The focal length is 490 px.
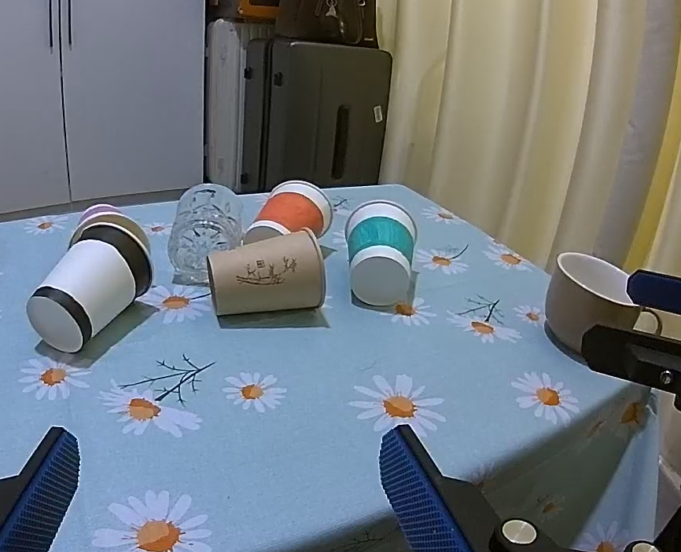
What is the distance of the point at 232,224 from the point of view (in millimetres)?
438

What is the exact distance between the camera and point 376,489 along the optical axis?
264 millimetres

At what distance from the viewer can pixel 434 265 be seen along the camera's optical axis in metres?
0.548

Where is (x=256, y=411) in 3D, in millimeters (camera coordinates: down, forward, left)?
(89, 306, 53)

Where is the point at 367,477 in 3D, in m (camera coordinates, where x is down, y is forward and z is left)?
(0.118, 0.271, -0.020)

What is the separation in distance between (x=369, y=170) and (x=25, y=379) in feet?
4.361

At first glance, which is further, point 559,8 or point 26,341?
point 559,8

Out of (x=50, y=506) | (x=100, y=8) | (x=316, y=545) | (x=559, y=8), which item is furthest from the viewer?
(x=100, y=8)

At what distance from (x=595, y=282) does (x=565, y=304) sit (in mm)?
71

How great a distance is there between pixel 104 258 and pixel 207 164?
1520 millimetres

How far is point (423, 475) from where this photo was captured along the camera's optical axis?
0.096 meters

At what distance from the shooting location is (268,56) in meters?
1.300

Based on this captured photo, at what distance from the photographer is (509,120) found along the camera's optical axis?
1142 millimetres

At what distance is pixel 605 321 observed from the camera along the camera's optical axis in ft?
1.278

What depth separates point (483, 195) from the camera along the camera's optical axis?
1.265 m

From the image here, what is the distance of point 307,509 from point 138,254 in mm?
237

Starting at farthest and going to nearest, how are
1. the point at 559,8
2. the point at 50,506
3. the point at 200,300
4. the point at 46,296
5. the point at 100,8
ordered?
the point at 100,8 > the point at 559,8 > the point at 200,300 > the point at 46,296 > the point at 50,506

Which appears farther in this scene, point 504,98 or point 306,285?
point 504,98

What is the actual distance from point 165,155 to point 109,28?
0.522 metres

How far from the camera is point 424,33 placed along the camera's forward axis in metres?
1.267

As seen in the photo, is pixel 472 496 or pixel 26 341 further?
pixel 26 341

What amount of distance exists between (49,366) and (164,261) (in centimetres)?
18.9

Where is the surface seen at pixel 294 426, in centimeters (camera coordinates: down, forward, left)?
(9.6, 29.9, 2.7)
